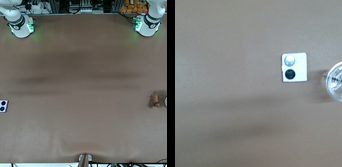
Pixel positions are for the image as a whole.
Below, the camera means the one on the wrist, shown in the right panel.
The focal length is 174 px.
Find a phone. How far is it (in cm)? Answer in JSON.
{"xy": [294, 68], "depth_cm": 53.8}
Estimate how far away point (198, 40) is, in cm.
52.9
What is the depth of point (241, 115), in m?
0.571
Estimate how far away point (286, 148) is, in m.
0.589
